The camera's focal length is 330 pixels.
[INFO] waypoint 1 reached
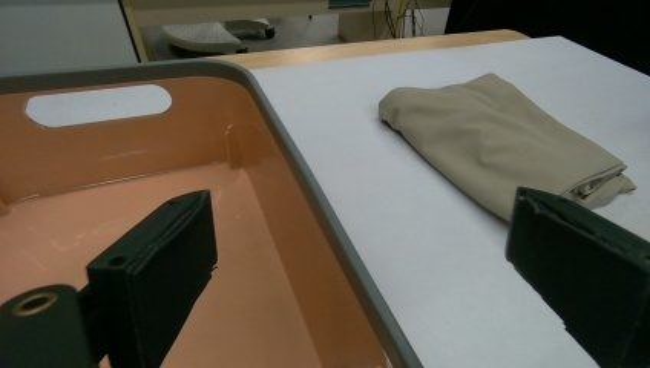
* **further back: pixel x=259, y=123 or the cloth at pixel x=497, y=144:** The cloth at pixel x=497, y=144.
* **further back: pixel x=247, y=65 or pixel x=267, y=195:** Pixel x=247, y=65.
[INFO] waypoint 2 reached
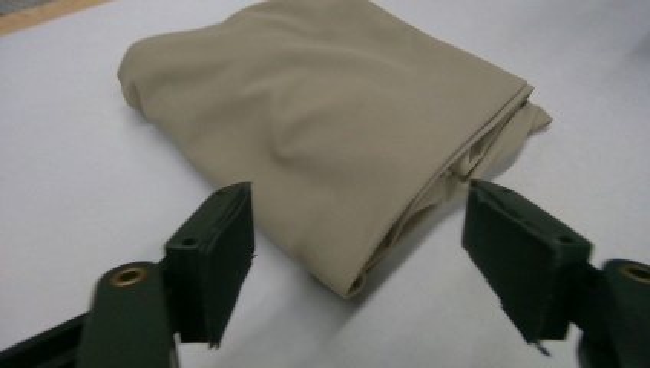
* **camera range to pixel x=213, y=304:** 2.8 inches.
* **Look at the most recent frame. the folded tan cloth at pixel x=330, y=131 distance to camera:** 5.8 inches.
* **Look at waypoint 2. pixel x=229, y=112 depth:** 6.4 inches.
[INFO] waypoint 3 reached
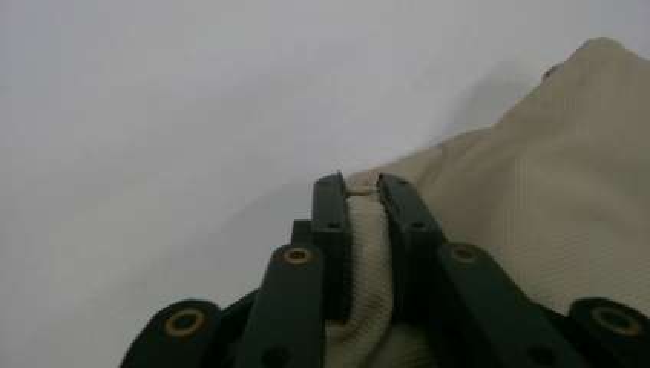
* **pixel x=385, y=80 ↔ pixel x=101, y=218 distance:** 4.9 inches.
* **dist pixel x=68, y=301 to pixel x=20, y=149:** 2.6 inches.
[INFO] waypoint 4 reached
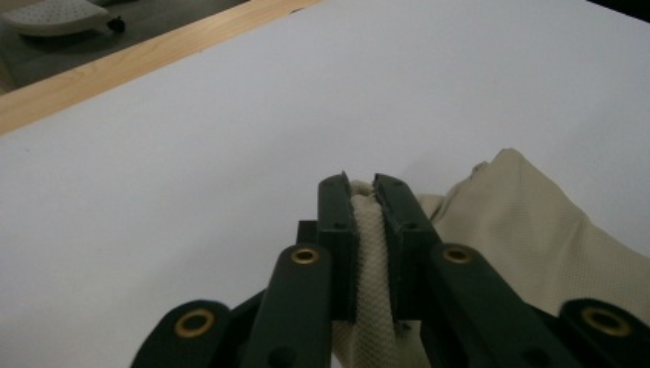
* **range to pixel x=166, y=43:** 15.1 inches.
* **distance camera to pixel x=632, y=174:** 9.6 inches.
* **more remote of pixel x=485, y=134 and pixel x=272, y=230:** Pixel x=485, y=134.
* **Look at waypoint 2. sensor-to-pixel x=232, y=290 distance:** 3.2 inches.
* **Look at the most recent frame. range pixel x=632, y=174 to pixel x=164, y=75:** 15.6 inches.
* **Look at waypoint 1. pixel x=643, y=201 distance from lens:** 11.6 inches.
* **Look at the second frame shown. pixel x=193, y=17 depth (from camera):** 10.5 inches.
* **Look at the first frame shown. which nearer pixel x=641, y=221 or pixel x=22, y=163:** Pixel x=22, y=163.
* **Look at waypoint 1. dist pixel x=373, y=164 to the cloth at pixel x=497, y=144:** 4.3 inches.
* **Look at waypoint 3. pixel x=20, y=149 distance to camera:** 4.9 inches.
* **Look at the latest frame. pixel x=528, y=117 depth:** 11.0 inches.
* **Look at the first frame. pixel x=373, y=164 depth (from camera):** 11.8 inches.
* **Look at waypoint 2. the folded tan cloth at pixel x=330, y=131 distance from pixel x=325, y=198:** 1.3 inches.
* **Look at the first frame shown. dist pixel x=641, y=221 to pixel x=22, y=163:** 18.6 inches.
